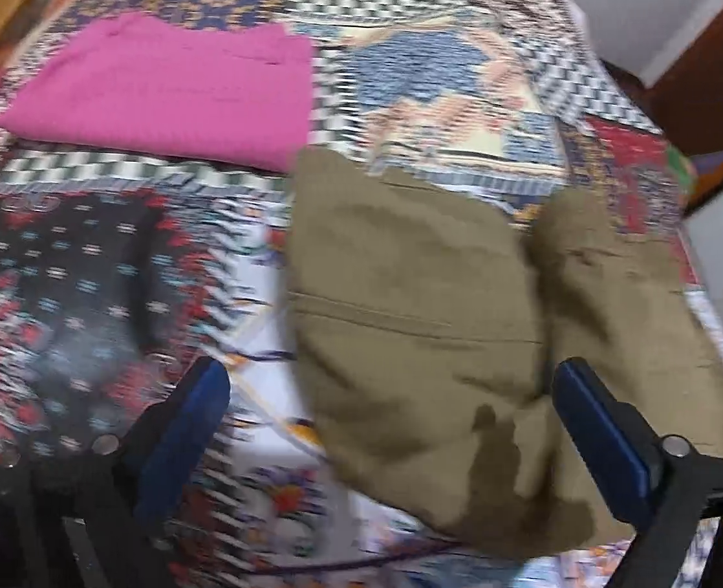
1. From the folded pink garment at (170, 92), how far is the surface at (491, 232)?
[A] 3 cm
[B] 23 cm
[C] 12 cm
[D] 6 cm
B
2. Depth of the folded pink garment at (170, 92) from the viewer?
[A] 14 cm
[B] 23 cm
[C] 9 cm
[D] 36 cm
B
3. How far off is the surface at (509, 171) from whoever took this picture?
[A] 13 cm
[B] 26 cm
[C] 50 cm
B
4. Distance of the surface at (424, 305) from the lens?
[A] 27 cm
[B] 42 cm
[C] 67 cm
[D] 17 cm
D
